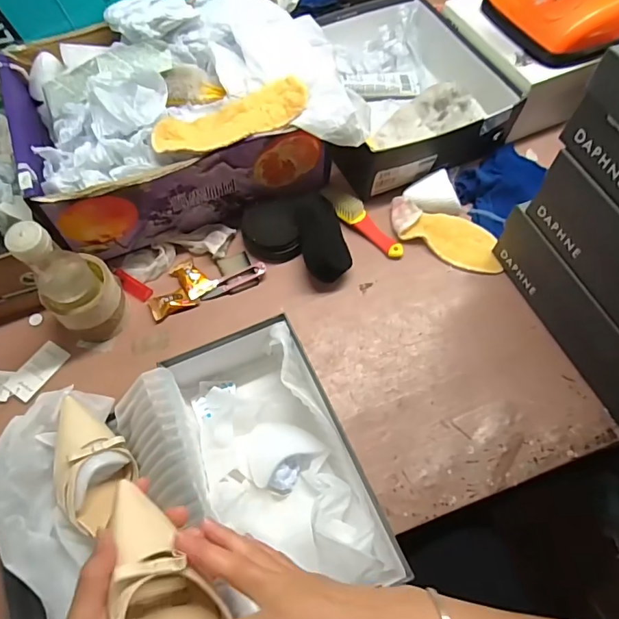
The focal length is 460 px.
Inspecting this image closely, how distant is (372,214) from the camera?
706mm

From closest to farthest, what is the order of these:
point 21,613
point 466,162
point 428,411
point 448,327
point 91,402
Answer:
point 21,613, point 91,402, point 428,411, point 448,327, point 466,162

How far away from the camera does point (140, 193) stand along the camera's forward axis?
58.0 cm

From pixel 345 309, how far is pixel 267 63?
33.6 centimetres

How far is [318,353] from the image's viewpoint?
606 millimetres

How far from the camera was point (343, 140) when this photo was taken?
0.61 metres

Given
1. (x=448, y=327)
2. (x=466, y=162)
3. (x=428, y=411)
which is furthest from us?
(x=466, y=162)

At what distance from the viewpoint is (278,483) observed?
47.6 cm

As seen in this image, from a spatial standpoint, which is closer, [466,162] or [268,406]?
[268,406]

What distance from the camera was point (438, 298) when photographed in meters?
0.65

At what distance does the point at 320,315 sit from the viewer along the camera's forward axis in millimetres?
634

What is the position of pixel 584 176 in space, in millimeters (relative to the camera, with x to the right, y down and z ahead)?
(277, -133, 493)

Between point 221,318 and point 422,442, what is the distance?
0.996 ft

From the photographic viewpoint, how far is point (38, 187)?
1.809ft

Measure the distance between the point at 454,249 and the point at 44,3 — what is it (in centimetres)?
67.1

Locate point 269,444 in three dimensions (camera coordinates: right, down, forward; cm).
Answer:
(-4.6, 15.3, 51.2)

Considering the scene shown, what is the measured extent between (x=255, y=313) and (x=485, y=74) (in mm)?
505

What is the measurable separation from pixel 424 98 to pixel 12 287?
65.9 cm

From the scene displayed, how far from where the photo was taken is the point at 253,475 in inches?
19.26

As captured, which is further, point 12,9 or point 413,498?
point 12,9

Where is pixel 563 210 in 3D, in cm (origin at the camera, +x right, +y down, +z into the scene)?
(27.9, -10.8, 53.5)

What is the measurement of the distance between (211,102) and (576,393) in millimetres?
602

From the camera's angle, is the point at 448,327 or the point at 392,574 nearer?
the point at 392,574
